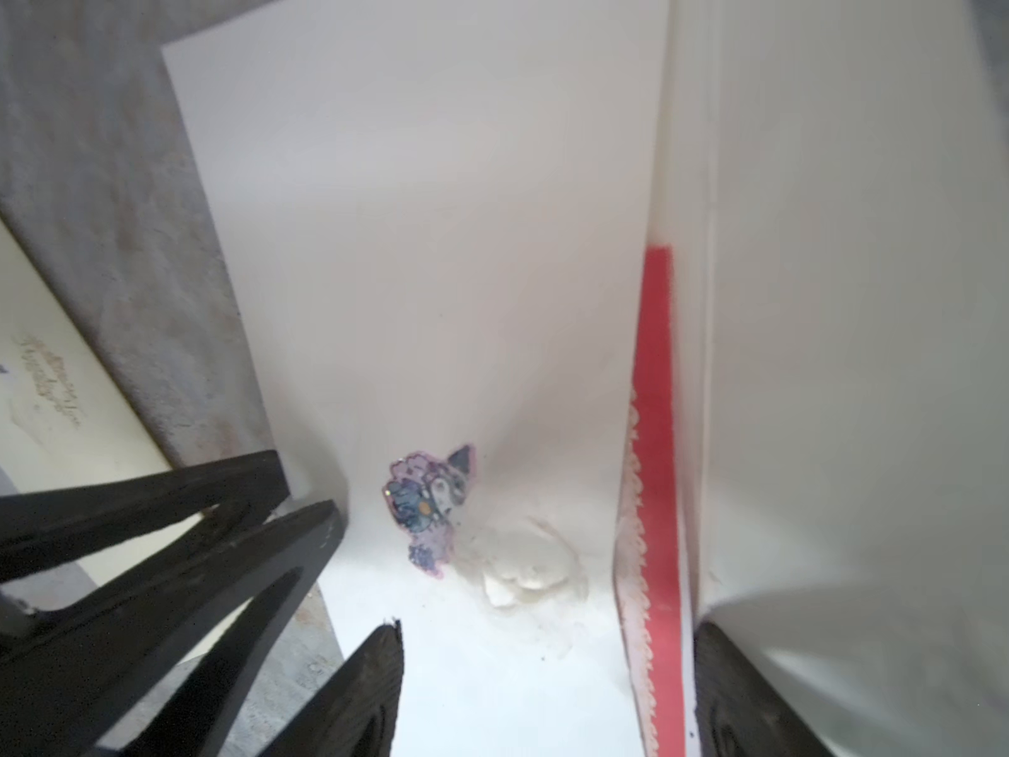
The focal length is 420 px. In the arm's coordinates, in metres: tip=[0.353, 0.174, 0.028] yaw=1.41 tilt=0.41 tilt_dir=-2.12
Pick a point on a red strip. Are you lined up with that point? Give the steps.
Red strip: at (656, 405)
Where the gripper would land: (553, 604)
Error right in the picture ≈ 0.021 m
Error up in the picture ≈ 0.052 m
Picture right, in the arm's axes = (cos(yaw), sin(yaw)) = (cos(1.41), sin(1.41)) = (0.160, 0.987)
Picture up, in the arm's axes = (-sin(yaw), cos(yaw)) = (-0.987, 0.160)
Move = error right × picture right + error up × picture up = 0.021 × (0.160, 0.987) + 0.052 × (-0.987, 0.160) = (-0.048, 0.029) m
New position = tip + move = (0.353, 0.174) + (-0.048, 0.029) = (0.305, 0.203) m
Distance to move = √((-0.048)² + 0.029²) = 0.056 m
Lined up (within 0.02 m)? 0.056 ≥ 0.02, so no
